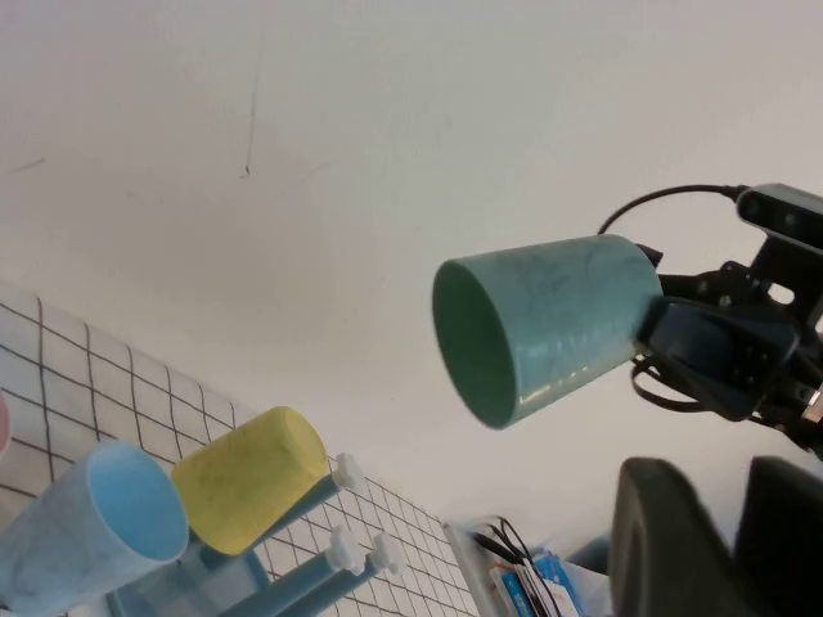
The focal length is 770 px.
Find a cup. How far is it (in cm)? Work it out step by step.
Pixel: (112, 545)
Edge pixels: (56, 482), (110, 590)
Apparent span = sqrt((110 - 56)**2 + (590 - 482)**2) = 121 px
Actual span ~ 6.4 cm
Depth = focal length * actual span / apparent span = 770 * 6.4 / 121 = 40.7 cm
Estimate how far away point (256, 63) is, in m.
0.563
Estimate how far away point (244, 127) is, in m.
0.593
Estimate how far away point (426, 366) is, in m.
0.841
